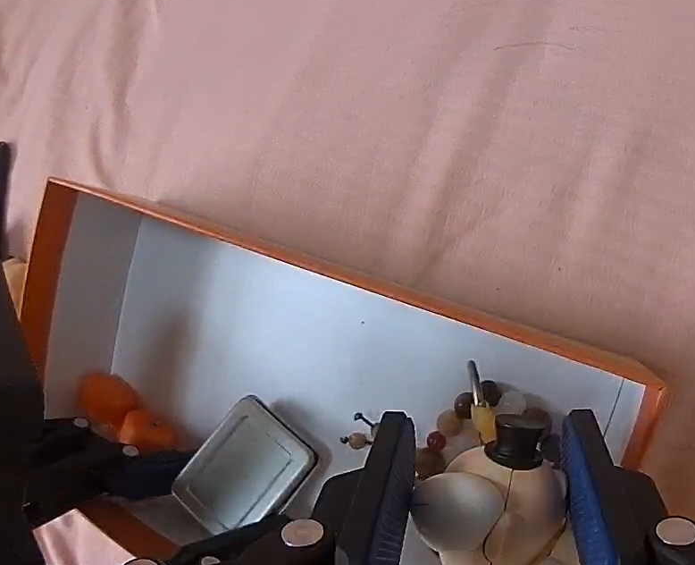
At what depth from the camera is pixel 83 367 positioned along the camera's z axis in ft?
0.795

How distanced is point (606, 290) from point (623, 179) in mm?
45

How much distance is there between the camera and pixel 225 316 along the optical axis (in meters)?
0.231

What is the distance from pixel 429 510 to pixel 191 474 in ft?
0.484

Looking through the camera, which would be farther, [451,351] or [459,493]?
[451,351]

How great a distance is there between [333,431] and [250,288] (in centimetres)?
6.7

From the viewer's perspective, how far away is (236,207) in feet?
0.724

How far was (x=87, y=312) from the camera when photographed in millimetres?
240

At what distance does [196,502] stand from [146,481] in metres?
0.023

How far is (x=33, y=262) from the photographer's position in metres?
0.216

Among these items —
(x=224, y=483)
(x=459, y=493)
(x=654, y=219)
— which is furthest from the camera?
(x=224, y=483)

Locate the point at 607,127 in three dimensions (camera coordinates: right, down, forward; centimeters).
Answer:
(9.9, -6.2, 19.2)

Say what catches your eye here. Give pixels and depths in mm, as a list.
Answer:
- soft pink sheet (576, 37): 199 mm
- figurine (496, 529): 101 mm

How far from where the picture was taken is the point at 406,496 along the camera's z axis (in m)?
0.102

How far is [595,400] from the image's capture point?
0.186m

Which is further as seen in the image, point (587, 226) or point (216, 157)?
point (216, 157)

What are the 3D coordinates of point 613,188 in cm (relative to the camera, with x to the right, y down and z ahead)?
(9.9, -3.7, 19.0)

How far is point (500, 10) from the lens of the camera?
8.14 inches
